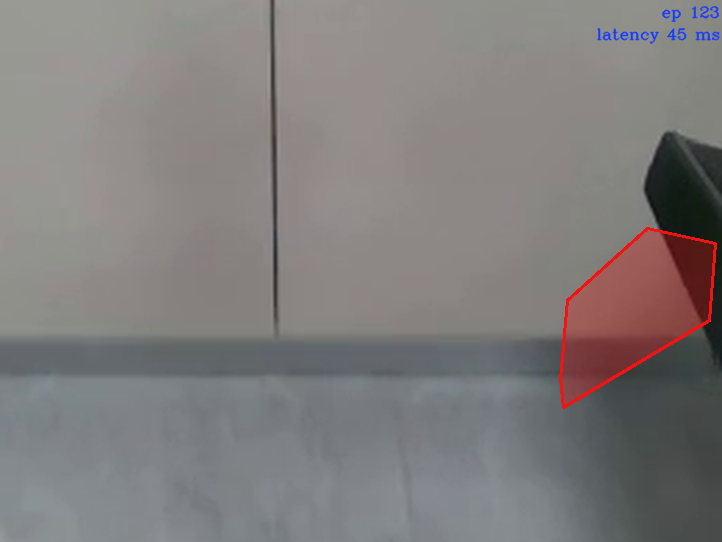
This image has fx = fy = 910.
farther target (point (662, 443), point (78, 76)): point (662, 443)
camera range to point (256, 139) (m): 0.703
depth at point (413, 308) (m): 0.849
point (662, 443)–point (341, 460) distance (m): 0.319
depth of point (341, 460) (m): 0.902
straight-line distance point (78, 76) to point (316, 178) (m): 0.206
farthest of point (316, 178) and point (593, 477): point (593, 477)
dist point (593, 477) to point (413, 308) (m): 0.243
